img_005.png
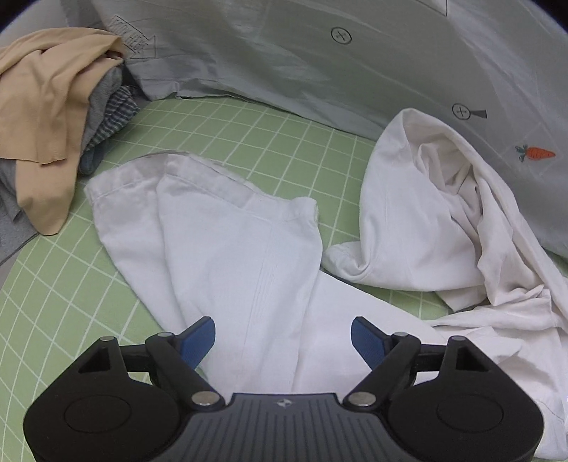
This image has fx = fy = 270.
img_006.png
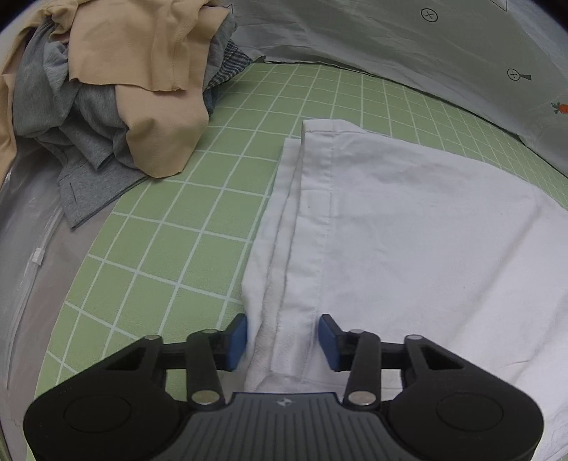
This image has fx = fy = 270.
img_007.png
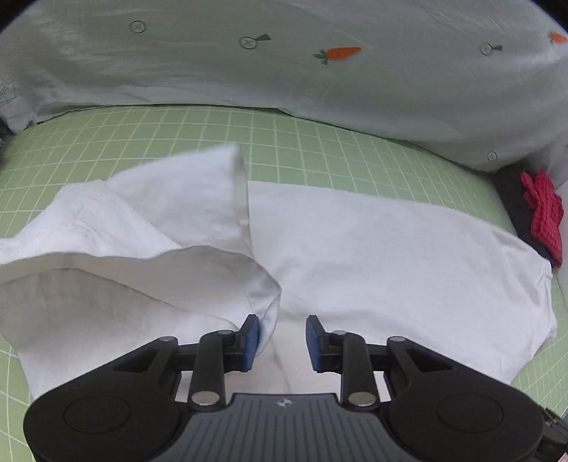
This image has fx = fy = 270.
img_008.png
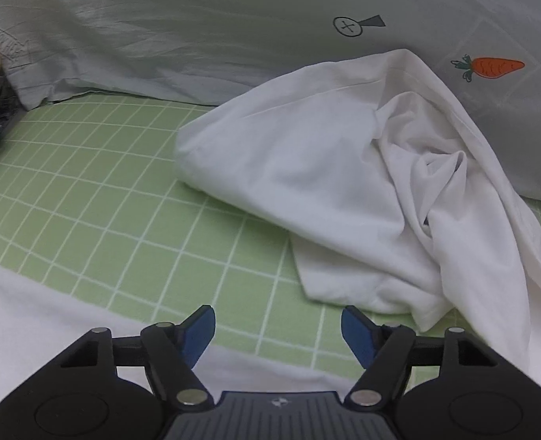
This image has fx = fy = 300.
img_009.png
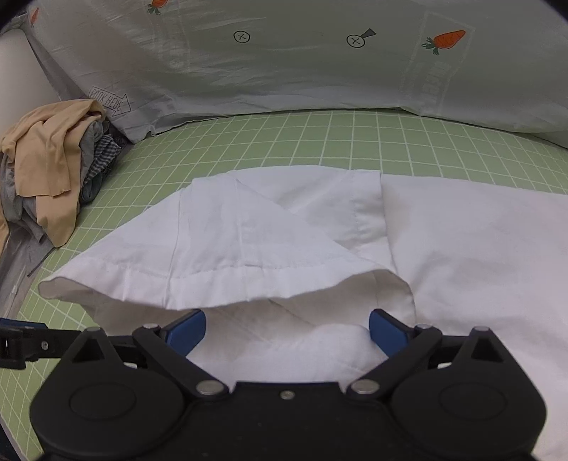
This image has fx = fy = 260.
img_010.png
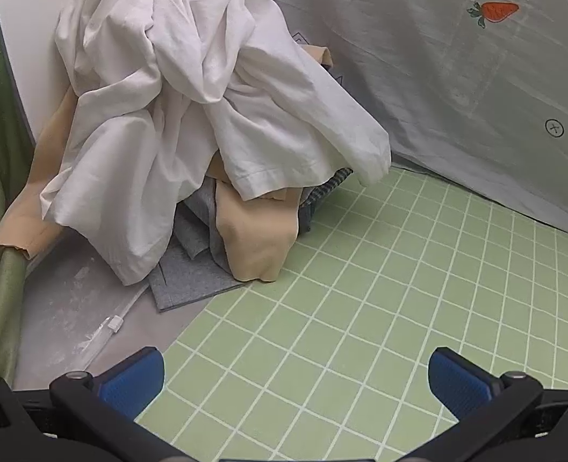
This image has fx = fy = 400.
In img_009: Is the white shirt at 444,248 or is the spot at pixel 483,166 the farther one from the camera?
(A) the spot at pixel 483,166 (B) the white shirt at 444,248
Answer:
A
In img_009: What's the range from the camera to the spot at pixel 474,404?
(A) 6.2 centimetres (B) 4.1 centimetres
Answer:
B
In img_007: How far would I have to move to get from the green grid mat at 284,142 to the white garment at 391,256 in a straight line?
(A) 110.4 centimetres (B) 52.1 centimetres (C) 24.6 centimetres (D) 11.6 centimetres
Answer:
C
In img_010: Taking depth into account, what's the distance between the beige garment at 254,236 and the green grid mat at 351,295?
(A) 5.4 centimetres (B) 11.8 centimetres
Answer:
B
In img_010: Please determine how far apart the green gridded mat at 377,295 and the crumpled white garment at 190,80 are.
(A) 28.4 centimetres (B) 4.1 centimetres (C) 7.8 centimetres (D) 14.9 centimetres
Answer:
A
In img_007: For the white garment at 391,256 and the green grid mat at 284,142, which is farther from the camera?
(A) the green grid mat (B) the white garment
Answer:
A
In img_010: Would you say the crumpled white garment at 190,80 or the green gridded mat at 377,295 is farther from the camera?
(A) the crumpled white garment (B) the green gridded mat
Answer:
B
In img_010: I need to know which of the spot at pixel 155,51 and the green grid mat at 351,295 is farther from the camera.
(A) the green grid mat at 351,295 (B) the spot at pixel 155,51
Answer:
A
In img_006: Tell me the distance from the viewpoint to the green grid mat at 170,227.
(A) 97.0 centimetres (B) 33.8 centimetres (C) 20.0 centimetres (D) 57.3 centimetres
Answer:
C
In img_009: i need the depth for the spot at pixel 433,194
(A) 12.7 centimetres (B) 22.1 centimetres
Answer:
B
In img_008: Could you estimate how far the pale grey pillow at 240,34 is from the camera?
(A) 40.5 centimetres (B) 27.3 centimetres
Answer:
B
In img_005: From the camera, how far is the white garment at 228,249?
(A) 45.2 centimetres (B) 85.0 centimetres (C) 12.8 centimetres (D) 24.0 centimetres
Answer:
D
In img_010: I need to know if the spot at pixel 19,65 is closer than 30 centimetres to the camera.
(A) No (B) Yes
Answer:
A
